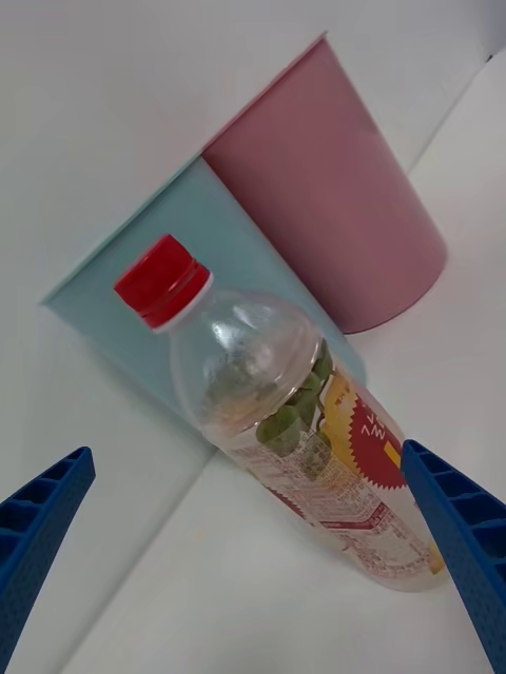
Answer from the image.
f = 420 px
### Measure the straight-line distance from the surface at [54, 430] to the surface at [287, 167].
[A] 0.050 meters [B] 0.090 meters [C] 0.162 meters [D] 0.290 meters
[D]

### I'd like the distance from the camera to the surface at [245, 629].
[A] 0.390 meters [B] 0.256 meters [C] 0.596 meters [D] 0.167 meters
[B]

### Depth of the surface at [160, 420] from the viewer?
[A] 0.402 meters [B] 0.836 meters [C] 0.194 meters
[A]

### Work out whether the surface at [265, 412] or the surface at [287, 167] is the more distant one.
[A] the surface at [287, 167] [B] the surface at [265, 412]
[A]

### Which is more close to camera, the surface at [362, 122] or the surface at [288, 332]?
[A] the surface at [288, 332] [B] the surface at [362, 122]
[A]

